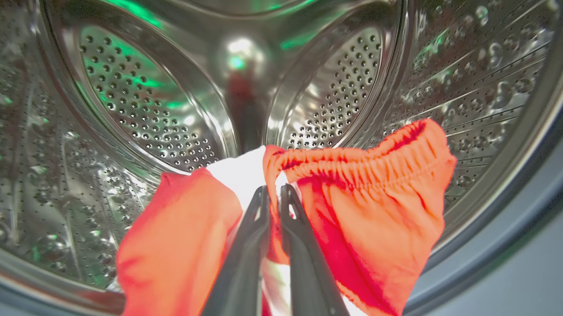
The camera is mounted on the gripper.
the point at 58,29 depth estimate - 20.2cm
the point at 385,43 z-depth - 27.6cm
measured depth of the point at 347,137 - 36.1cm
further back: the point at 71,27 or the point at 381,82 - the point at 381,82
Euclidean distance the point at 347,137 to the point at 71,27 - 37.0cm
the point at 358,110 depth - 33.9cm
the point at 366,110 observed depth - 33.5cm
